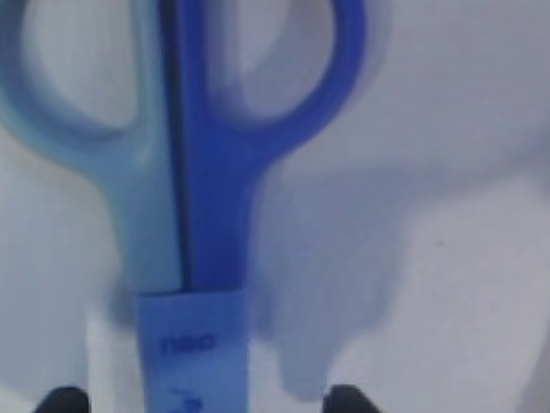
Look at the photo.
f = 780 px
> Tell me if the point at [451, 276] is nearer to the camera than 10 inches. (Y/N)
Y.
> distance camera the point at [487, 71]
Answer in inches.
Looking through the camera, the point at [487, 71] is about 4.7 inches away.
> The point at [188, 189] is how far from the camera? Answer in inches.
The scene depth at the point at [188, 189] is 4.3 inches.
> How far do you reckon the point at [451, 276] is from the point at [207, 222]? Answer in inches.
As the crow flies, the point at [451, 276] to the point at [207, 222] is 1.7 inches.
> Looking at this photo, what's the depth of the point at [207, 222]? Answer in inches.
The distance between the lens and the point at [207, 222] is 4.4 inches.
> dist the point at [165, 329] to the point at [98, 274]? Answer in inches.
Straight-line distance, the point at [165, 329] to the point at [98, 274]: 0.6 inches.
> How far back from the lens is the point at [98, 274]? Answer in inches.
The distance from the camera to the point at [98, 274] is 4.7 inches.
> Tell me if the point at [165, 329] is beyond 3 inches from the camera. (Y/N)
Y.
